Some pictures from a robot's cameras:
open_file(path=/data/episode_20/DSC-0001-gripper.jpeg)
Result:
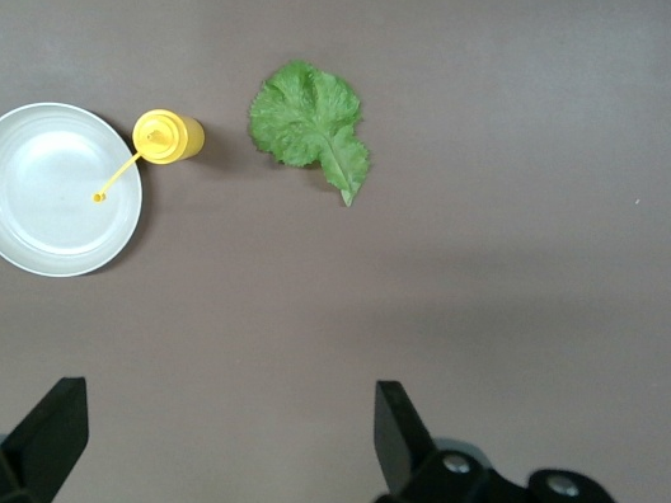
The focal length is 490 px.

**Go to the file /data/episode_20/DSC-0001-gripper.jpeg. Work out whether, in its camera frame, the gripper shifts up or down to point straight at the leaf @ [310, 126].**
up

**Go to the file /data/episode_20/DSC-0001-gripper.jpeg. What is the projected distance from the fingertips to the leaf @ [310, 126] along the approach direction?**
41 cm

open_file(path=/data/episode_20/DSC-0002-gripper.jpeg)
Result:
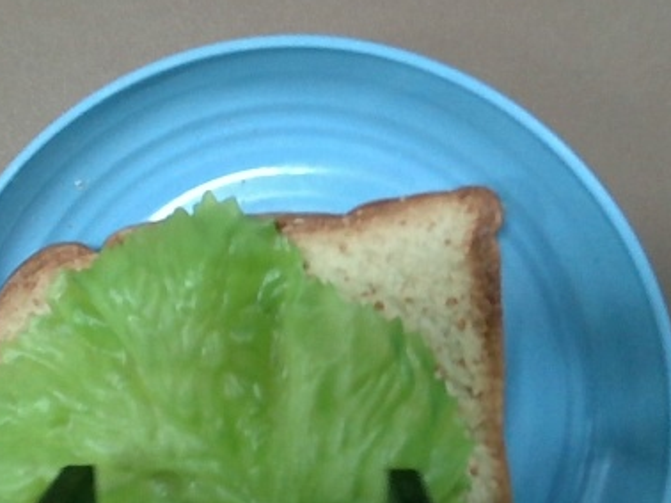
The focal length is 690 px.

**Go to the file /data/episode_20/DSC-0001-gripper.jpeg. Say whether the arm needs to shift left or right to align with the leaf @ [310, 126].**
right

